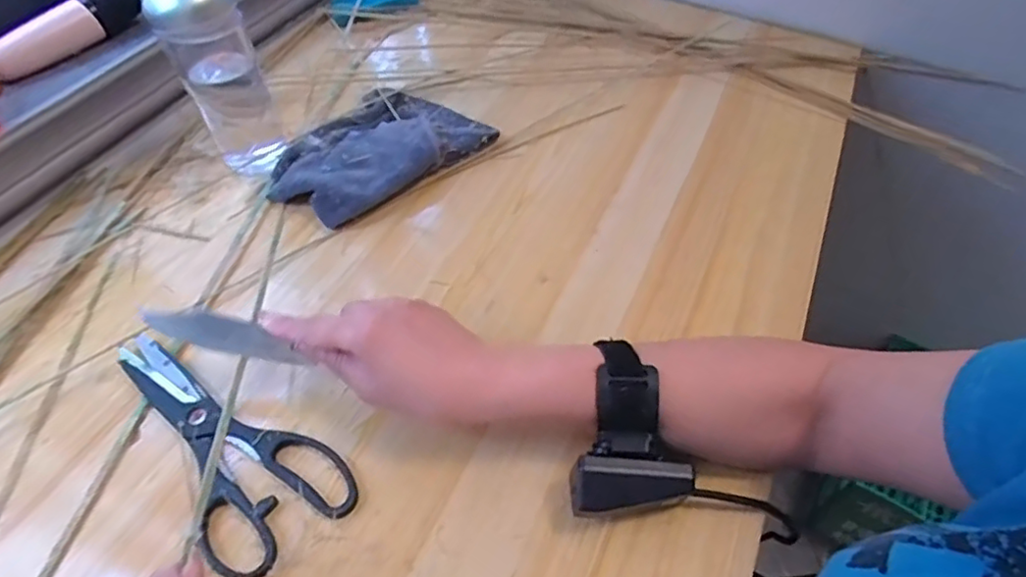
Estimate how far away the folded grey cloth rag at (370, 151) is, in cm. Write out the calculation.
Opposite edges: (268, 198), (499, 131)
Real size ≈ 22.2 cm
Size in pixels = √((499 − 268)² + (198 − 131)²) = 241 px
Focal length ≈ 620 px
Distance = focal length × real size / size in pixels = 620 × 22.2 / 241 = 57.1 cm
